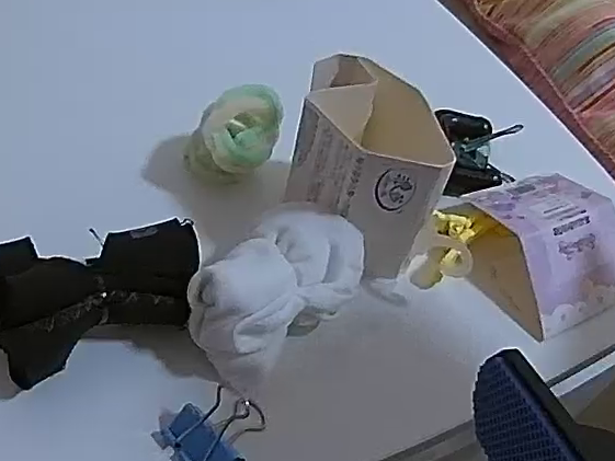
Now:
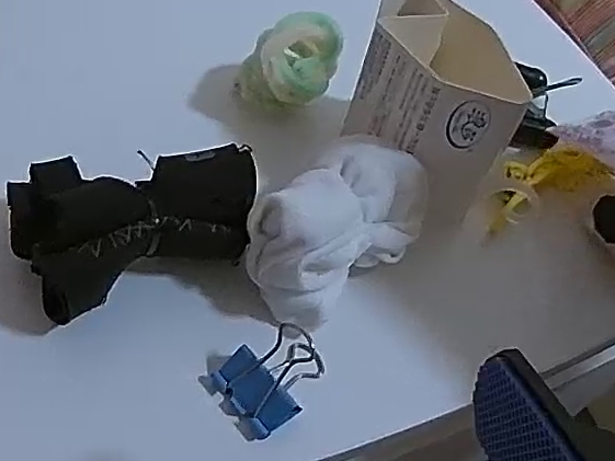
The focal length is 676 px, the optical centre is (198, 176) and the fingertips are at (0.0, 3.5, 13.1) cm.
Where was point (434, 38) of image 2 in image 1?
[365, 107]
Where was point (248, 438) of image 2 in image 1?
out of view
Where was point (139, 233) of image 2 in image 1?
[89, 308]
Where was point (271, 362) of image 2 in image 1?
[213, 418]
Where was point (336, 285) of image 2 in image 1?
[274, 345]
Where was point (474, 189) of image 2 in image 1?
[407, 248]
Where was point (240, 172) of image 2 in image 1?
[180, 246]
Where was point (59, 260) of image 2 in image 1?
[16, 336]
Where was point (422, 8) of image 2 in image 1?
[353, 77]
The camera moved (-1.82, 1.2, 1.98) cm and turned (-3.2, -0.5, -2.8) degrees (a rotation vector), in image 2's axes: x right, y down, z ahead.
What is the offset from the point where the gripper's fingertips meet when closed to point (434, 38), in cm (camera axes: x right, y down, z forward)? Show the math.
In image 1: (365, 107)
Lens distortion: too large to triangulate
Depth by eye ~ 21.9 cm
Right of the camera ~ 8.1 cm
Down from the camera ~ -4.7 cm
From the fingertips = (right, down, depth) - fingertips = (8.1, -4.7, 21.9) - (0.0, 3.5, 13.1) = (8.1, -8.2, 8.8) cm
Would the fingertips close on that exact spot? no
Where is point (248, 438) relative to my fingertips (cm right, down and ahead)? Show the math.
In image 1: out of view, so can't triangulate
Depth by eye ~ 18.8 cm
Right of the camera ~ 1.5 cm
Down from the camera ~ 7.7 cm
From the fingertips = (right, down, depth) - fingertips = (1.5, 7.7, 18.8) - (0.0, 3.5, 13.1) = (1.5, 4.2, 5.7) cm
Would the fingertips close on that exact spot? no
